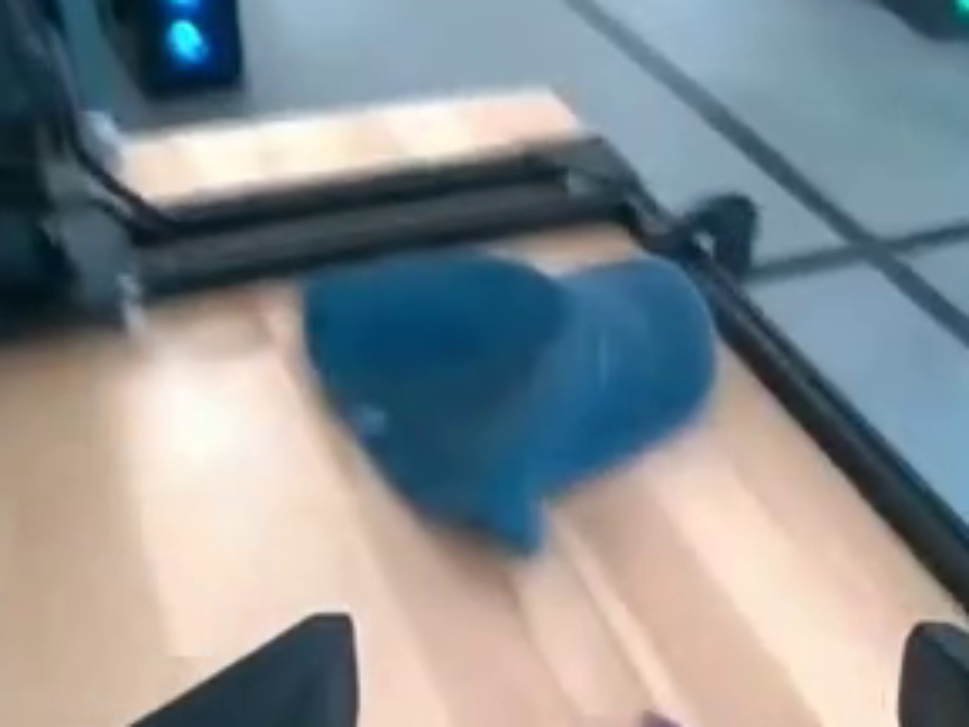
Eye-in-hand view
Q: Edge to edge, how wide is the blue hat?
A: 37.9 centimetres
B: 19.6 centimetres
A: B
